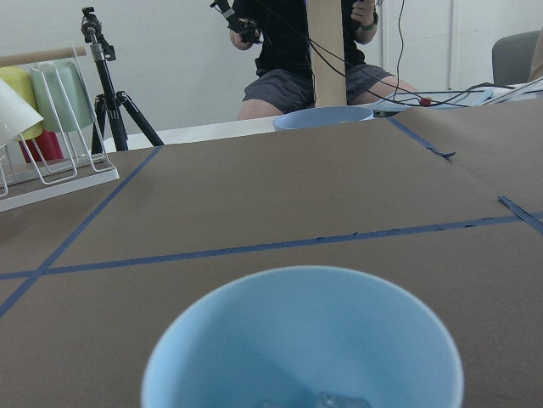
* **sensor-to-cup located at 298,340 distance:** 0.175 m.
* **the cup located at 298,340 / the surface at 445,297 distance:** 0.112 m.
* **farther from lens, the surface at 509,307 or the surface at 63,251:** The surface at 63,251.
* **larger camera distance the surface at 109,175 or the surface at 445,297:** The surface at 109,175.
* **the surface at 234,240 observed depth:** 0.340 m.
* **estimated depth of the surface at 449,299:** 0.235 m.
